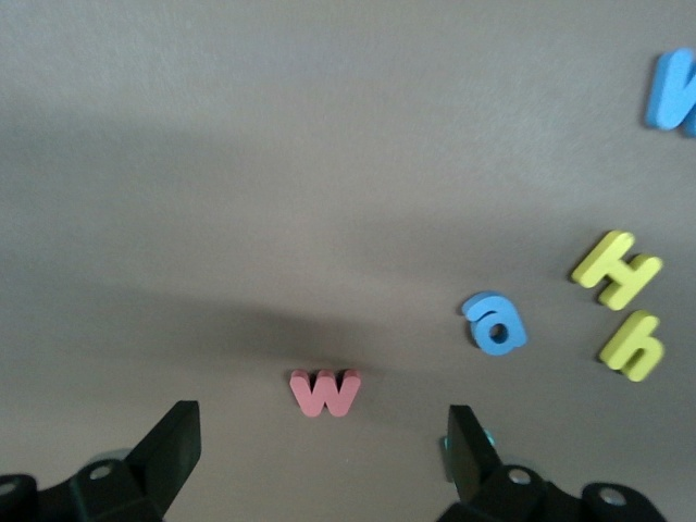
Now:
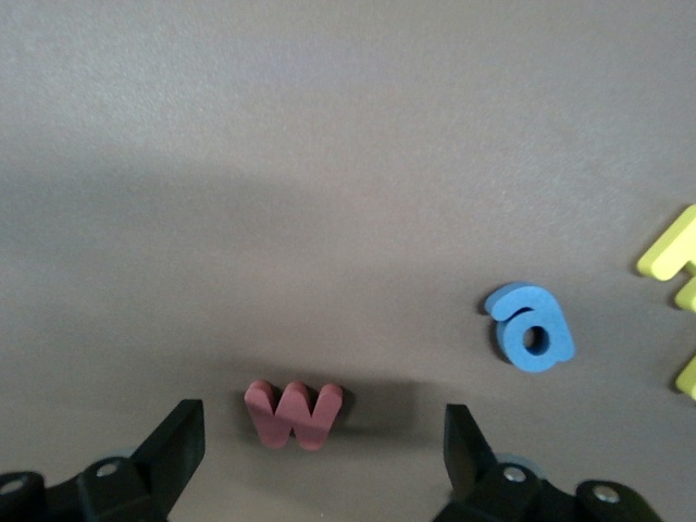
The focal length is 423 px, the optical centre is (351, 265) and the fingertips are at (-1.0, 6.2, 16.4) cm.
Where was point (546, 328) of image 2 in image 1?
[506, 325]
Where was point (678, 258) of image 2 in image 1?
[599, 272]
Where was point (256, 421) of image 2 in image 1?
[298, 398]
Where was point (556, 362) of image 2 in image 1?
[513, 348]
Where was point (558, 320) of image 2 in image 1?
[514, 319]
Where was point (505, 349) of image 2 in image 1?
[476, 340]
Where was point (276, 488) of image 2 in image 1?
[314, 443]
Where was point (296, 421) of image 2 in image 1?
[328, 397]
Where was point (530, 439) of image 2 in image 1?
[497, 400]
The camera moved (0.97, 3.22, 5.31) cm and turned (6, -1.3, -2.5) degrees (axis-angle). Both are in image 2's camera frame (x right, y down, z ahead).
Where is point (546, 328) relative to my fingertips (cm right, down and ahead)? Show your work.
In image 1: (506, 325)
Lens distortion: small
Corrected for the turn = (506, 325) rotated by (-6, 1.3, 2.5) degrees = (517, 379)
Disparity in y = 379 − 328 = 51 px
Pixels from centre = 379 − 265 = 114 px
Depth = (focal length × move down − pixels from centre × move ahead) ÷ disparity = (423 × 3.22 − 114 × 5.31) ÷ 51 = (1362.06 − 605.34) ÷ 51 = 756.72 ÷ 51 = 14.8 cm
Right of the camera = (x − centre x) × depth ÷ focal length = (546 − 351) × 14.8 ÷ 423 = 6.8 cm
Down from the camera = (y − centre y) × depth ÷ focal length = (328 − 265) × 14.8 ÷ 423 = 2.2 cm
From the fingertips = (right, down, depth) − fingertips = (6.8, 2.2, 14.8) − (-1.0, 6.2, 16.4) = (7.8, -4.0, -1.6) cm
Would the fingertips close on that exact spot? no
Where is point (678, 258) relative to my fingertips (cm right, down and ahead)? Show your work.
In image 1: (599, 272)
Lens distortion: small
Corrected for the turn = (599, 272) rotated by (-6, 1.3, 2.5) degrees = (613, 328)
Disparity in y = 328 − 258 = 70 px
Pixels from centre = 328 − 265 = 63 px
Depth = (focal length × move down − pixels from centre × move ahead) ÷ disparity = (423 × 3.22 − 63 × 5.31) ÷ 70 = (1362.06 − 334.53) ÷ 70 = 1027.53 ÷ 70 = 14.7 cm
Right of the camera = (x − centre x) × depth ÷ focal length = (678 − 351) × 14.7 ÷ 423 = 11.4 cm
Down from the camera = (y − centre y) × depth ÷ focal length = (258 − 265) × 14.7 ÷ 423 = -0.2 cm
From the fingertips = (right, down, depth) − fingertips = (11.4, -0.2, 14.7) − (-1.0, 6.2, 16.4) = (12.4, -6.4, -1.7) cm
Would the fingertips close on that exact spot? no
